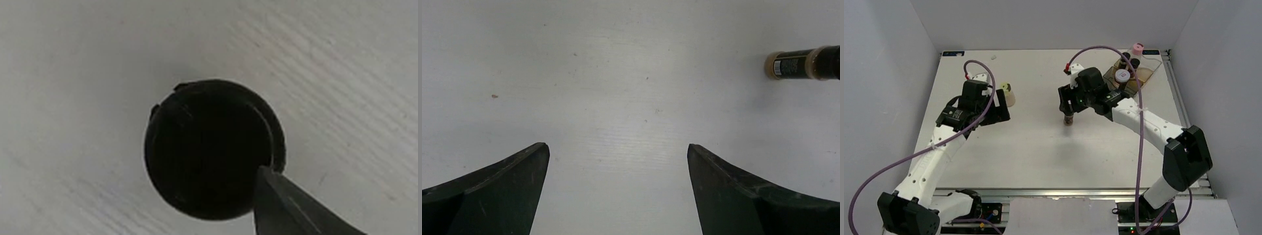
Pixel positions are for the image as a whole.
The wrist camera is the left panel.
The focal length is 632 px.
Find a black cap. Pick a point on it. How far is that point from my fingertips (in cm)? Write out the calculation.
Where the fingertips would meet: at (123, 184), depth ≈ 14.9 cm
Black cap: at (211, 147), depth ≈ 17.9 cm
Forward = object depth − fingertip depth = 17.9 − 14.9 = 3.0 cm
Right of the fingertips ≈ 2.4 cm
Down from the fingertips ≈ -0.7 cm
Total distance = √(forward² + right² + down²) = √(3.0² + 2.4² + (-0.7)²) = 3.9 cm
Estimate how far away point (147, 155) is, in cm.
18.5
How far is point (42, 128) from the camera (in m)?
0.30
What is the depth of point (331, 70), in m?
0.28
